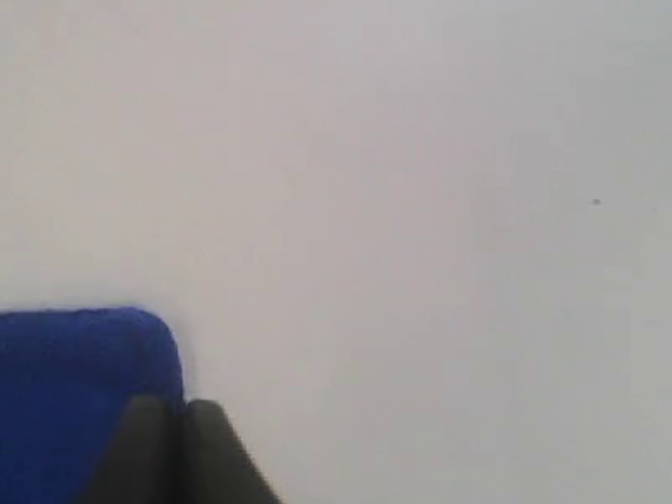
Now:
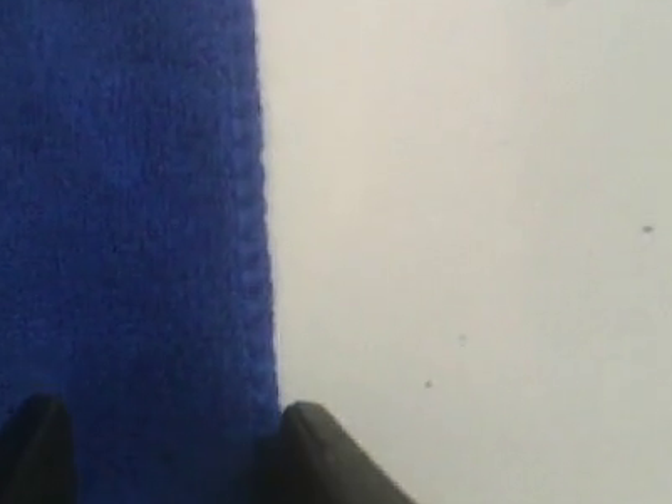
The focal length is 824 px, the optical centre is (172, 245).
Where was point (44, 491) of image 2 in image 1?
on the gripper
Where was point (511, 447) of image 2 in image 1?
out of view
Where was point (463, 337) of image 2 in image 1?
out of view
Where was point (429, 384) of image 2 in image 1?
out of view
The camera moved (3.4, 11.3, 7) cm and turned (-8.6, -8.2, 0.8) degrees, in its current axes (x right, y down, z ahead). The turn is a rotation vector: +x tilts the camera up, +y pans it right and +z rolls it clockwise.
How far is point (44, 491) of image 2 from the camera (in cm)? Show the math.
In image 1: it moves with the camera, so can't triangulate
Depth by eye ≈ 9.7 cm
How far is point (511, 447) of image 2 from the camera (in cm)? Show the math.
In image 1: out of view, so can't triangulate
Depth by eye ≈ 12.6 cm
